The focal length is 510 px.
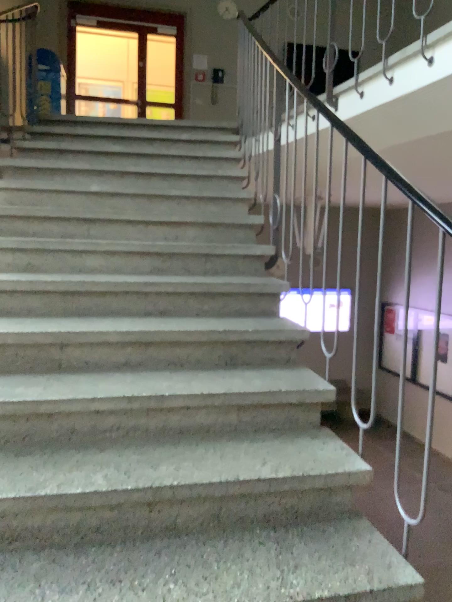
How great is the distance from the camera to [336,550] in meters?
1.36

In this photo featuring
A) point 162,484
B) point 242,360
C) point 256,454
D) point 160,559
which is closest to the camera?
point 160,559

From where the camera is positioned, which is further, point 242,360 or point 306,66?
point 306,66

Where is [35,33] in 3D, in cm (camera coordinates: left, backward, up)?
(155, -414, 214)

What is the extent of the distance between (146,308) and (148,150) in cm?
192

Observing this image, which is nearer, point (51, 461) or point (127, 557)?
point (127, 557)

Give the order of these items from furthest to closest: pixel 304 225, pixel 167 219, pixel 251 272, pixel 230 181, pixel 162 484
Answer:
1. pixel 230 181
2. pixel 167 219
3. pixel 251 272
4. pixel 304 225
5. pixel 162 484

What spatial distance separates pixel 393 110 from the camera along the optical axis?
2789 mm

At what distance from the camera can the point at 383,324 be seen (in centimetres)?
150

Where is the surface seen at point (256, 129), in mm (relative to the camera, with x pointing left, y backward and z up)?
(-180, -2891, 943)

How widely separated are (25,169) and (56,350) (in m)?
1.92

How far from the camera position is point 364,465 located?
60.8 inches

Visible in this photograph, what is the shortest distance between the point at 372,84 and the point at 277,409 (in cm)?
199

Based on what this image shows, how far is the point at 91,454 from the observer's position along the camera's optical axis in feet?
5.06

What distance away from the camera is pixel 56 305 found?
215cm

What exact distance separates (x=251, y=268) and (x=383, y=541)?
4.81 ft

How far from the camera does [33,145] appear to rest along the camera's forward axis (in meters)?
3.66

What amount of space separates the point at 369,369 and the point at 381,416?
0.51ft

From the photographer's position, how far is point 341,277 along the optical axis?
5.86 ft

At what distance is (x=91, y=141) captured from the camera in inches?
150

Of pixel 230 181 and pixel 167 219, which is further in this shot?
pixel 230 181

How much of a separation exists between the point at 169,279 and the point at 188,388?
2.37 ft

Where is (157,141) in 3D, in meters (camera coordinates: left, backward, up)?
(0.52, -3.90, 1.18)
